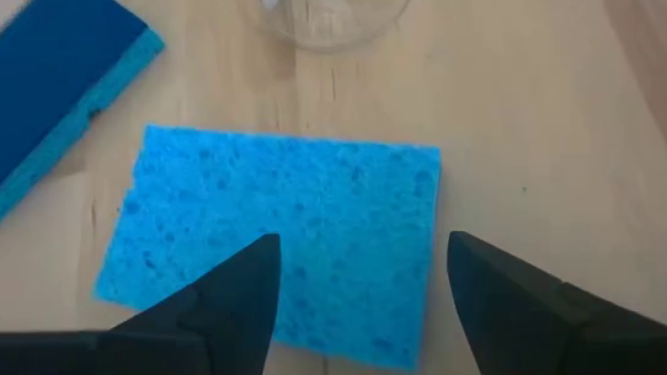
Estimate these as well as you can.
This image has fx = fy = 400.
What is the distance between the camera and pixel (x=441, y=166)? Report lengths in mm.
130 mm

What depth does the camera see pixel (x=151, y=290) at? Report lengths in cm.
12.2 cm

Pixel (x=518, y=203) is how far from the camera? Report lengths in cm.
12.1 cm

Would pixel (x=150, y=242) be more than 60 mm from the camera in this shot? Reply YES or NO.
YES

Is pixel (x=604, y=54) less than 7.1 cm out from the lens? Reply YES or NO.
NO

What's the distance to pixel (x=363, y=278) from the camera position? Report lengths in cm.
10.9 cm

